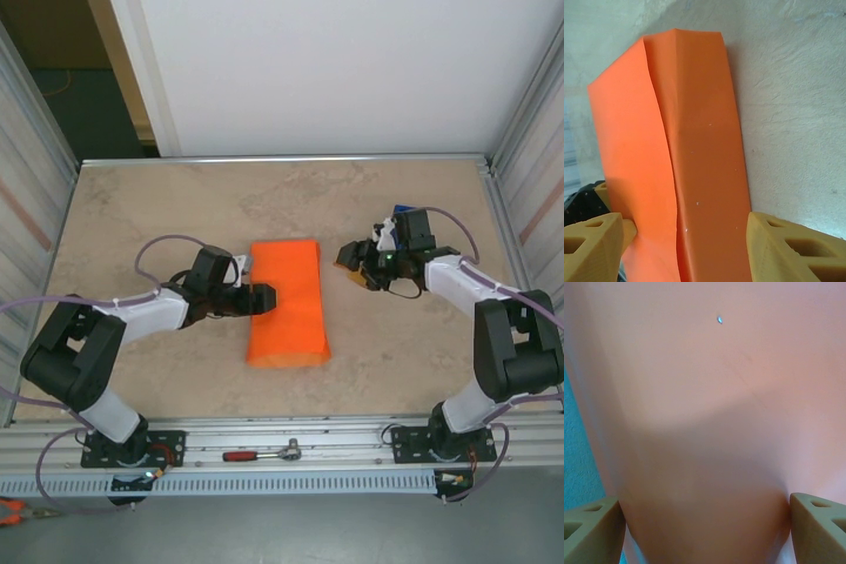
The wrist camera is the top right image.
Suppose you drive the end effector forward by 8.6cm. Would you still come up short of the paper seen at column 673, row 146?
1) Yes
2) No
2)
